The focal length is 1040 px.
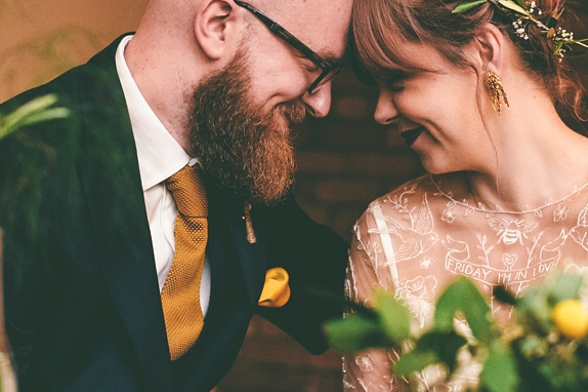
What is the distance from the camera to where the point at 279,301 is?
2013 mm

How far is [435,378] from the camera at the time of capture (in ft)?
6.22

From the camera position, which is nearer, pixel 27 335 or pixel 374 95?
pixel 27 335

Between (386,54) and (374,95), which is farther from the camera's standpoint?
(374,95)

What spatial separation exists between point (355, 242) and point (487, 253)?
0.27 m

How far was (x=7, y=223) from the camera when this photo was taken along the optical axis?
4.11ft

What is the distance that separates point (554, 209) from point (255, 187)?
558 mm

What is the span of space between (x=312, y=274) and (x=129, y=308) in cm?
52

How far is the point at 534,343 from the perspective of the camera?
857 mm

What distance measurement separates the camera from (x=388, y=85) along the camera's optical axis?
6.25 ft

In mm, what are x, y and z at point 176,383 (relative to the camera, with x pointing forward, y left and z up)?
(1812, 203, -322)

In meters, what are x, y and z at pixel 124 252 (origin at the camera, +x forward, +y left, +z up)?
(1.67, 0.27, -0.09)

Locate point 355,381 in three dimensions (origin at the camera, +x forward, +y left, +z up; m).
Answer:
(1.93, -0.11, -0.34)

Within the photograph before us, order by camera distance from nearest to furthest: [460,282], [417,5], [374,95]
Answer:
[460,282] < [417,5] < [374,95]

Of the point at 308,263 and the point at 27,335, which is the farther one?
the point at 308,263

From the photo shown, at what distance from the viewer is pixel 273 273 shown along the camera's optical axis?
2.01m

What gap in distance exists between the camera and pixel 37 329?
5.52 ft

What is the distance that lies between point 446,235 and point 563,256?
0.24 meters

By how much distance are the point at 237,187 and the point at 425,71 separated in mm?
399

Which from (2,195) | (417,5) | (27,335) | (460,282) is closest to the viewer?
(460,282)

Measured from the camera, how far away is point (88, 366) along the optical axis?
5.57 ft

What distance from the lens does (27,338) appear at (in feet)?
5.04

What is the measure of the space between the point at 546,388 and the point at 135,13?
8.52ft
